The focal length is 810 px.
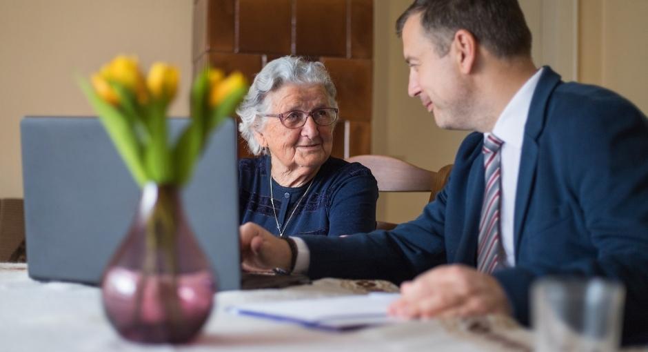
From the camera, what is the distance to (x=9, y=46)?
382 cm

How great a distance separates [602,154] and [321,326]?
1.95ft

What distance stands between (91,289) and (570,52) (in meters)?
3.14

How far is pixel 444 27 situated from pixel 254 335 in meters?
0.89

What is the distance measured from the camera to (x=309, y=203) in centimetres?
228

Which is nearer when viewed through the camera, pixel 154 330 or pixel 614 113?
pixel 154 330

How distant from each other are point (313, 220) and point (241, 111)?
1.55 ft

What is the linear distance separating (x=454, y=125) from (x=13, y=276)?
88cm

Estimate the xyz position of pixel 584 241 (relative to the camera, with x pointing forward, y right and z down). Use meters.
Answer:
(1.28, 0.41, 0.10)

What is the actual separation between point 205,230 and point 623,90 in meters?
3.09

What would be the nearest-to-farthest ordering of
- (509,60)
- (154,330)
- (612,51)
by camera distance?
1. (154,330)
2. (509,60)
3. (612,51)

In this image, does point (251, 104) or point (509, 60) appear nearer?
point (509, 60)

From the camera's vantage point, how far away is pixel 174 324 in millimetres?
787

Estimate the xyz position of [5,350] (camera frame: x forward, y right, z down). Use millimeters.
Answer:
(827, -327, 178)

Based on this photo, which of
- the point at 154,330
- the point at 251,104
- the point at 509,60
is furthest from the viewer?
the point at 251,104

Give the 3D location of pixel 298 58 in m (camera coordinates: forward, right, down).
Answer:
(2.39, -0.07, -0.35)

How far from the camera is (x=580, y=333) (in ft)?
2.19

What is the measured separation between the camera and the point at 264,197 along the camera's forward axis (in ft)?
7.68

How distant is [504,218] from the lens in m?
1.47

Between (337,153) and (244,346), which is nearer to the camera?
(244,346)

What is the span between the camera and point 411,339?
824 mm

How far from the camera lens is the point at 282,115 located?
2.34 m

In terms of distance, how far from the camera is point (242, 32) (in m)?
3.67
